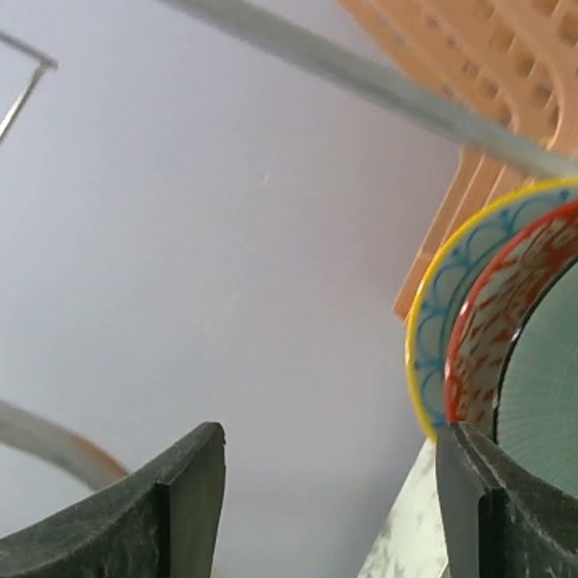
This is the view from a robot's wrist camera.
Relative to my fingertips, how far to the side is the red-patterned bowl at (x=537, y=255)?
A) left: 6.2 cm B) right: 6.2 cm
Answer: B
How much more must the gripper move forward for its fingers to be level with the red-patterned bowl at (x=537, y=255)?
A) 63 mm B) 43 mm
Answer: A
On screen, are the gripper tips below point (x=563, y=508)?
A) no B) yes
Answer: A
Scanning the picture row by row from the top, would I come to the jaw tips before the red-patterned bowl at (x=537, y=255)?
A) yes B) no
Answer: B
